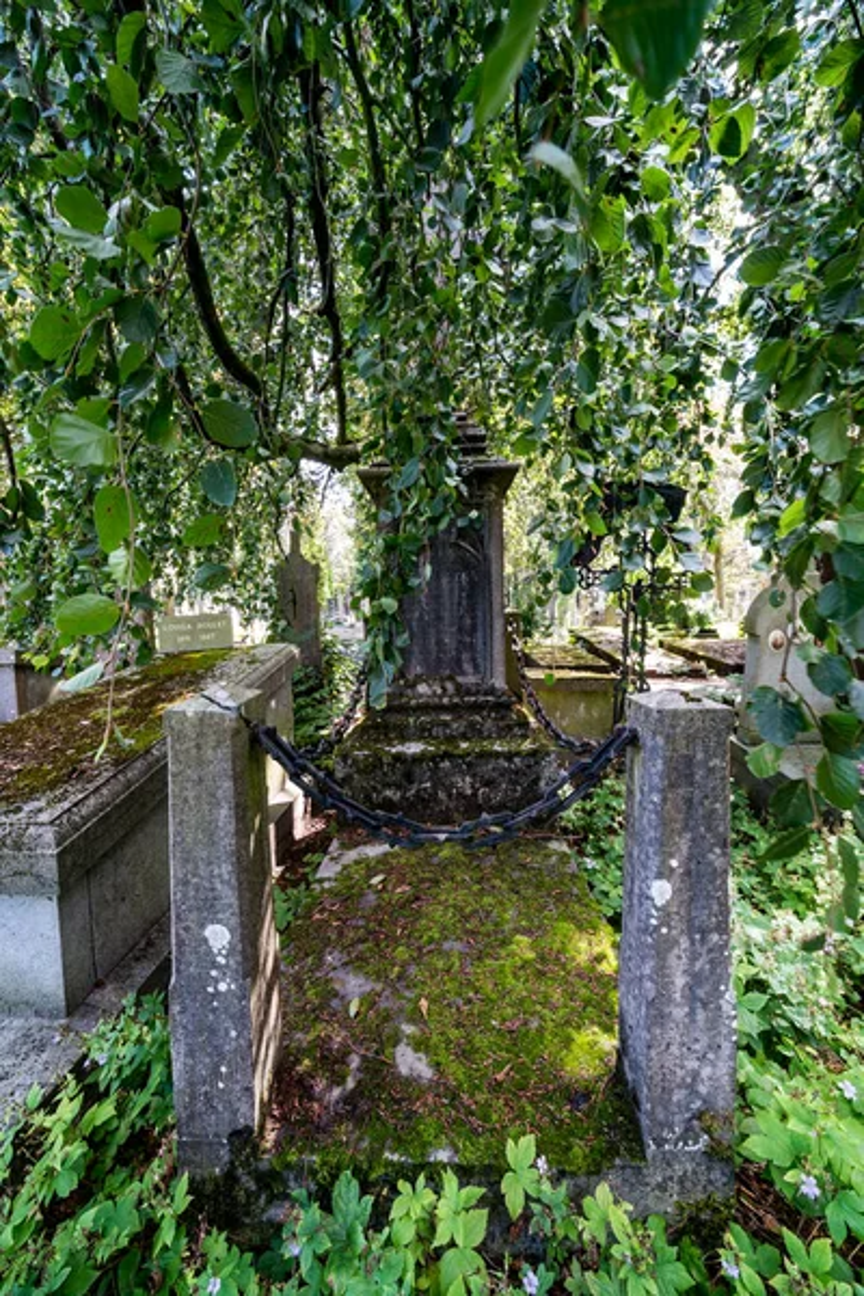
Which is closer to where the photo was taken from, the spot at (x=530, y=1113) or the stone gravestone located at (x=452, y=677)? The spot at (x=530, y=1113).
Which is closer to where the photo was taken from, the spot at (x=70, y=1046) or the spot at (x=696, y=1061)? The spot at (x=696, y=1061).
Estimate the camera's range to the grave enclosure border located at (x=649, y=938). 4.0 ft.
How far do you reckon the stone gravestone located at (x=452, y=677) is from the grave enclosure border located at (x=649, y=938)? 5.0 ft.
